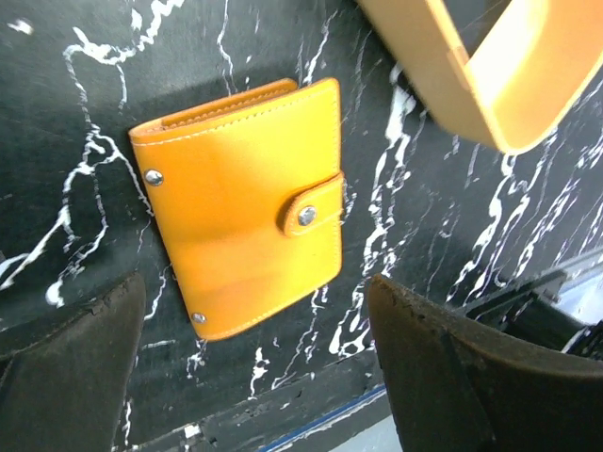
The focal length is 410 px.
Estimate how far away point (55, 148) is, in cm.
13.2
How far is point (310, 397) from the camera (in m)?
0.30
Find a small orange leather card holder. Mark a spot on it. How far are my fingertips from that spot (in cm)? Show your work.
Where the fingertips would meet: pixel (254, 278), depth ≈ 14.9 cm
Small orange leather card holder: pixel (239, 155), depth ≈ 14.7 cm
Forward = object depth − fingertip depth = 14.7 − 14.9 = -0.2 cm
Right of the fingertips ≈ -0.5 cm
Down from the fingertips ≈ -4.4 cm
Distance = √(forward² + right² + down²) = √((-0.2)² + (-0.5)² + (-4.4)²) = 4.4 cm
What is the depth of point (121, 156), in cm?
14.5
